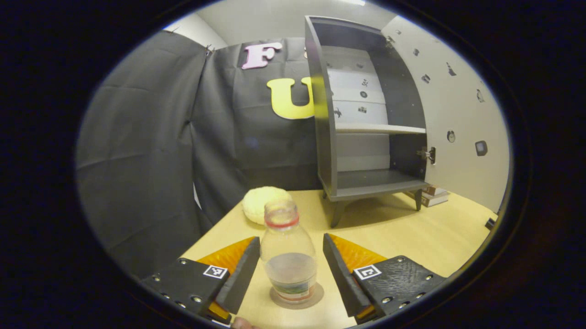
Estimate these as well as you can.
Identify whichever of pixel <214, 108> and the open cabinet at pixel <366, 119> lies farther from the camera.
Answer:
I'd go with pixel <214, 108>.
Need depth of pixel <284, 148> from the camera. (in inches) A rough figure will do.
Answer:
About 30 inches from the camera.
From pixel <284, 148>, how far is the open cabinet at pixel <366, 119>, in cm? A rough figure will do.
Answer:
Straight line: 45 centimetres.
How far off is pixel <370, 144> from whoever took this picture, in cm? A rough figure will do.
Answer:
Roughly 60 centimetres.
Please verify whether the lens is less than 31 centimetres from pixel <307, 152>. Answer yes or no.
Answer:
No
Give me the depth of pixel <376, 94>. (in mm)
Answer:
562 millimetres or so.
